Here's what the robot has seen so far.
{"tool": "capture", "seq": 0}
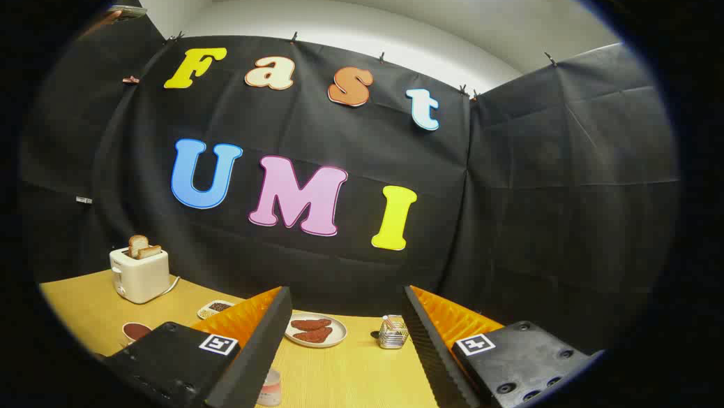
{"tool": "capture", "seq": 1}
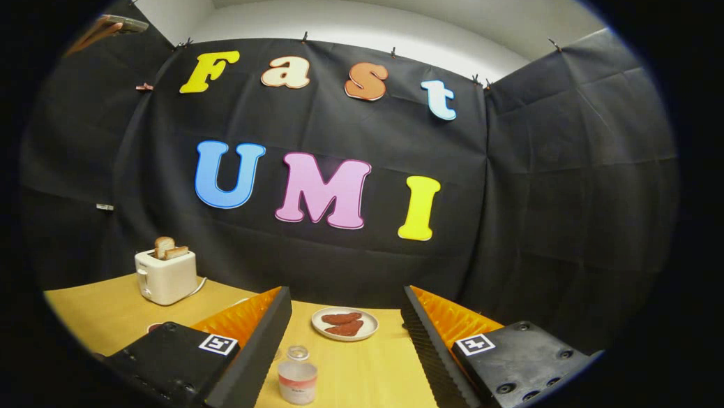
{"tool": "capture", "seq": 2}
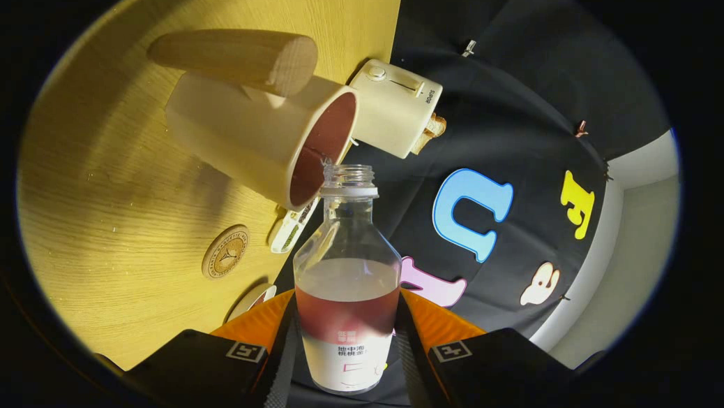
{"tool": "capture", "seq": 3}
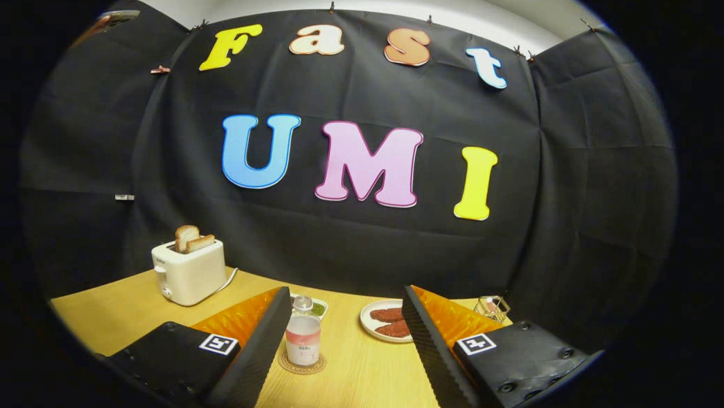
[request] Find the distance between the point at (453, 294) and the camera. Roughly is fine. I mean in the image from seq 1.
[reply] 92 centimetres.
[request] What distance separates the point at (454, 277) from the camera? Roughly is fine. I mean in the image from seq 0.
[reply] 91 centimetres.
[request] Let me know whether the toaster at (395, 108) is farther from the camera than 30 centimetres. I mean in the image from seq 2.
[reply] Yes.
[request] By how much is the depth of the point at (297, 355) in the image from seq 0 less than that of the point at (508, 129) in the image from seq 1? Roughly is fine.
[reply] 44 centimetres.
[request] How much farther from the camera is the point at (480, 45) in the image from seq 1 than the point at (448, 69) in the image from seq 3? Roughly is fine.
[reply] 46 centimetres.
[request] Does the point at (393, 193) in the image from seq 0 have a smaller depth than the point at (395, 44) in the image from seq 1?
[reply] Yes.
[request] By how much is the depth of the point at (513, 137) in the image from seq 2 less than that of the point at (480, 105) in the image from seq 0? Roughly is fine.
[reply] 21 centimetres.
